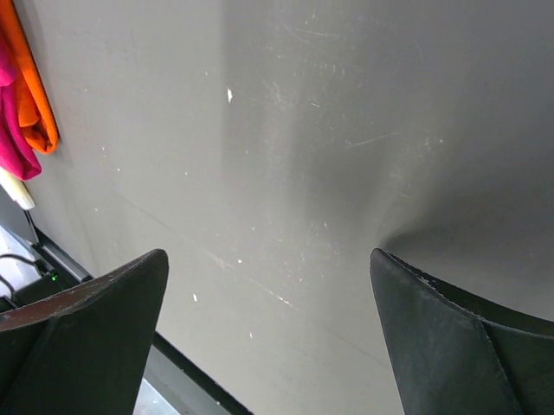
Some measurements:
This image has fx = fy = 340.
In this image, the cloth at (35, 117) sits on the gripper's left.
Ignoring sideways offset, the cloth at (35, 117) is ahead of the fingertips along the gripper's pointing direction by one hundred sixty-seven millimetres.
